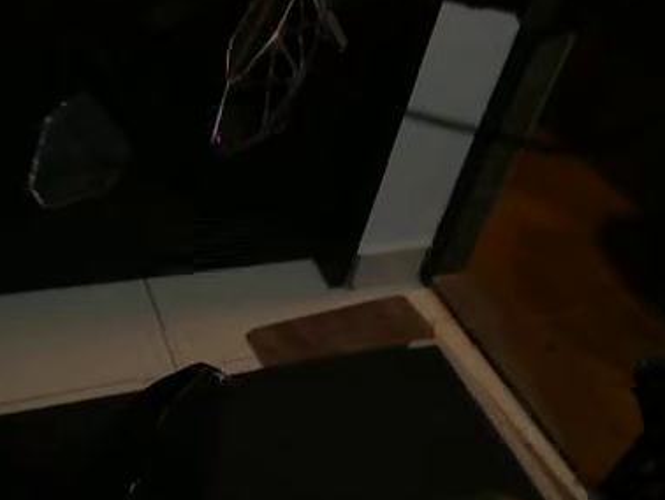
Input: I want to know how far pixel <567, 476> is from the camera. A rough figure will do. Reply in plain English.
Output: The depth is 1017 mm.
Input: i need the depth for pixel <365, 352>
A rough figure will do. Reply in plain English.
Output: Roughly 1057 mm.
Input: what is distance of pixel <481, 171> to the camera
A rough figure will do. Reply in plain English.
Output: Maybe 1088 mm.
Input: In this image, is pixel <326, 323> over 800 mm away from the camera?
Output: Yes.
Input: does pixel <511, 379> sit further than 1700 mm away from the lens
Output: No.
